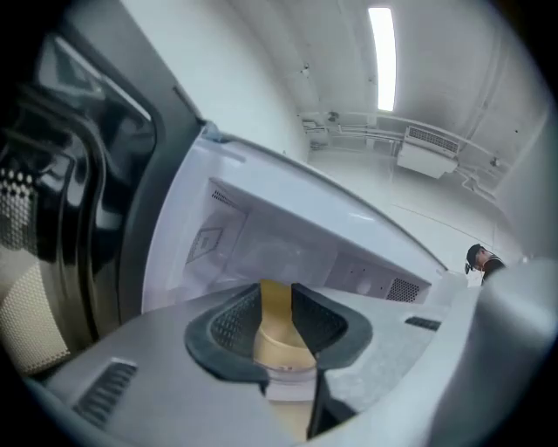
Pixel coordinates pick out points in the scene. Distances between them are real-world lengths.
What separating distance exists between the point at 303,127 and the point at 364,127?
119.2 cm

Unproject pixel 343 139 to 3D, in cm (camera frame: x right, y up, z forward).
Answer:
(146.1, 181.3, 249.2)

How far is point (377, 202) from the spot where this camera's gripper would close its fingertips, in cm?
271.3

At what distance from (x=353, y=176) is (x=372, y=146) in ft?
2.603

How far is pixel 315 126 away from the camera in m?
2.246

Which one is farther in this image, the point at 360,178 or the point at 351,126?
the point at 360,178

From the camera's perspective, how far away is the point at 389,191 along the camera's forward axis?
200.0 centimetres

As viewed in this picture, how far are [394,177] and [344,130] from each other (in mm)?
1328

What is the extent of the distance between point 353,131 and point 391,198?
1.439 meters

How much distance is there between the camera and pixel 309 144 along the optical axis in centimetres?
279.5

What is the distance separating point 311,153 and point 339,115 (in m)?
1.164

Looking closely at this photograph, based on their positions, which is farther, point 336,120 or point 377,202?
point 377,202

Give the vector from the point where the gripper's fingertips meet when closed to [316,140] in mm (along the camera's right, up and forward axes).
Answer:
(889, 1890, 2566)

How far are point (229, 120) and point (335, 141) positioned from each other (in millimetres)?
2375

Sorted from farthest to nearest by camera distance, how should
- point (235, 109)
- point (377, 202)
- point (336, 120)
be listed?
point (377, 202) → point (336, 120) → point (235, 109)

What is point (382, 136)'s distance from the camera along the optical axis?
1.768m

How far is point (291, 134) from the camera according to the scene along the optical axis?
85.85 inches

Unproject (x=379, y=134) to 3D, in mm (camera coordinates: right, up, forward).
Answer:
(1843, 1560, 1764)

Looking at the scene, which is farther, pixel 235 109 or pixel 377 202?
pixel 377 202

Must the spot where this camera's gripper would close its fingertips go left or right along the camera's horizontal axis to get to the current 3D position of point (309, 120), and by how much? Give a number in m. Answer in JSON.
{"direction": "right", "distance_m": 0.624}

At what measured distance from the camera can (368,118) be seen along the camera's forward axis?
1.630 m

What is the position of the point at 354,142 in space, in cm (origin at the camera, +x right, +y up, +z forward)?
(166.7, 168.7, 238.0)

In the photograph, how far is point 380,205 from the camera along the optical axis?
204.4 centimetres

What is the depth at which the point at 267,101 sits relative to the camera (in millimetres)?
1500

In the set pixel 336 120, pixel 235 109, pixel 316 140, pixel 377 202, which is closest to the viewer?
pixel 235 109

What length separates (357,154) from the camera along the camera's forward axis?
243.9 centimetres
